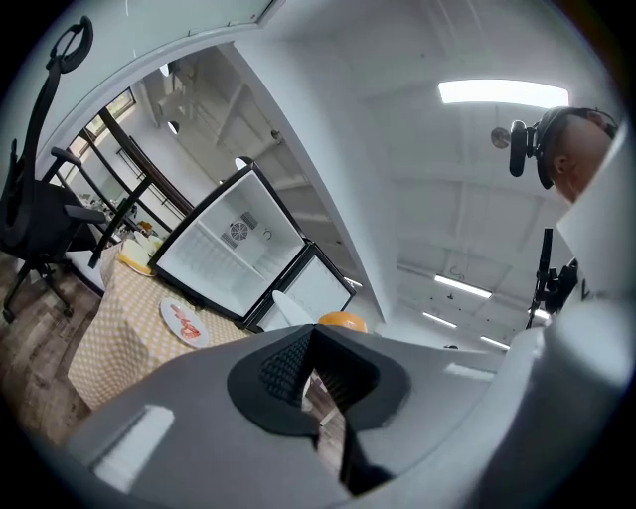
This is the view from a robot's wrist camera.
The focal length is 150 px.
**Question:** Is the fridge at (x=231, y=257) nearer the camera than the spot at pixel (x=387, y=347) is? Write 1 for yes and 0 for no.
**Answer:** 0

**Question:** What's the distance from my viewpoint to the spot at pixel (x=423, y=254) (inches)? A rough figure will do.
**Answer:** Somewhere near 117 in.

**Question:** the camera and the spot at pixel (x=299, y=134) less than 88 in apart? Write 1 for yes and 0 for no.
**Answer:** 1

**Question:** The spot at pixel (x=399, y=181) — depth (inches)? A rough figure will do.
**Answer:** Somewhere near 88 in.

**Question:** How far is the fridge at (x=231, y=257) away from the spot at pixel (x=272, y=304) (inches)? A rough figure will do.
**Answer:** It comes to 12 in.

